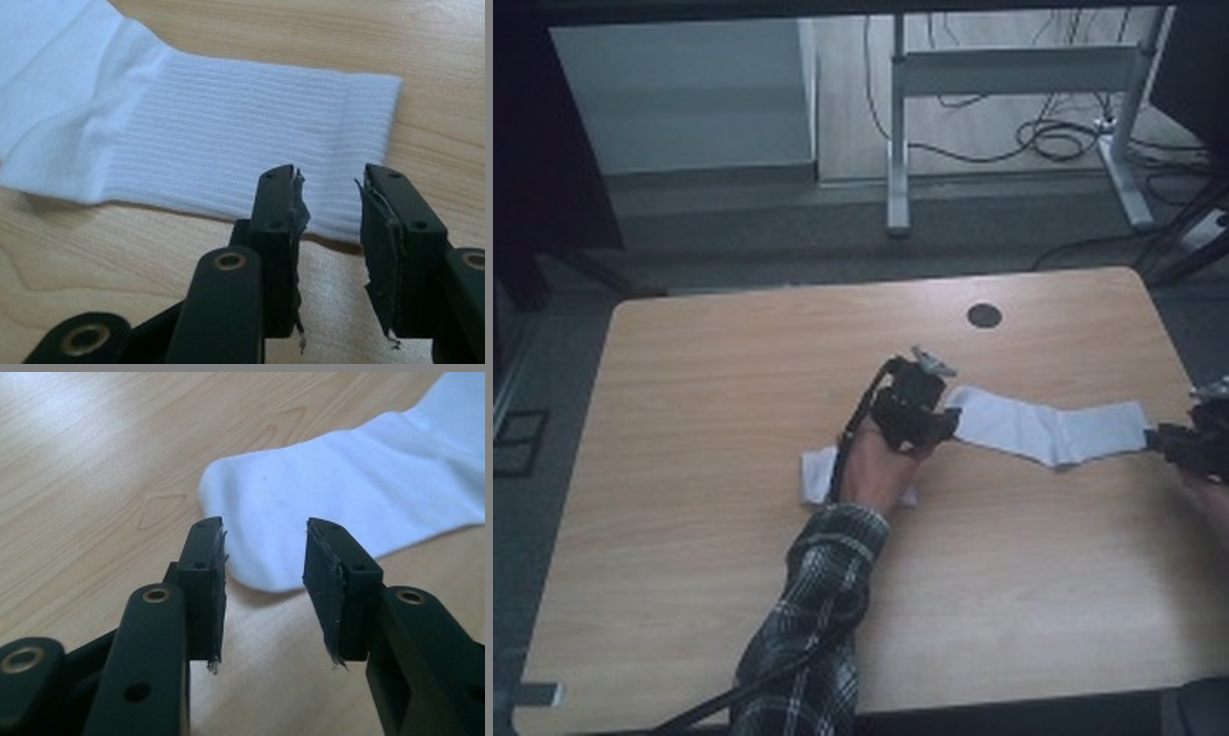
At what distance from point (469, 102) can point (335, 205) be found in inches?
2.92

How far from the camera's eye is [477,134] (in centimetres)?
14.2

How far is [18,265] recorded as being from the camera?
154 millimetres

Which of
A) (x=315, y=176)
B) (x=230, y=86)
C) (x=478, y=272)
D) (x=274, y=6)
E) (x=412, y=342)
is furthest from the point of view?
(x=274, y=6)

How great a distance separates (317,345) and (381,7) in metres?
0.152

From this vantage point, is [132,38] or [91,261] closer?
[91,261]

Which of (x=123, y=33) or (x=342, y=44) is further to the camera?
(x=123, y=33)

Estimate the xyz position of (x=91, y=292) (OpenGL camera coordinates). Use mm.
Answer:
(-51, -38, -144)

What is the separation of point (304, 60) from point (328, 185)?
0.216 ft

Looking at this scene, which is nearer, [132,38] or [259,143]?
[259,143]

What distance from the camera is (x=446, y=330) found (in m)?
0.068

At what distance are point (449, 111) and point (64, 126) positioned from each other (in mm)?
151

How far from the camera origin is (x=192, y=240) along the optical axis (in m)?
0.145

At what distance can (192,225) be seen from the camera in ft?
0.483

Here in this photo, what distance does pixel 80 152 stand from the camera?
0.521 feet

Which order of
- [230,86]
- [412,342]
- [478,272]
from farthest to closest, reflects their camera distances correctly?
[230,86]
[412,342]
[478,272]

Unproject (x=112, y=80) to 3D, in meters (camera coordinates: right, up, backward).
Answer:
(-0.057, 0.046, -0.186)

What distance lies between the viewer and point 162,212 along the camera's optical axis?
153 millimetres

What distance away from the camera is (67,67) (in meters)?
0.195

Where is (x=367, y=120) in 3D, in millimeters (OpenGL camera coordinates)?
(48, 24, -146)

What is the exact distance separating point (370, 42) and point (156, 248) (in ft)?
0.414

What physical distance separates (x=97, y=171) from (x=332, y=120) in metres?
0.093

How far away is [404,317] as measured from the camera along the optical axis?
0.073 meters
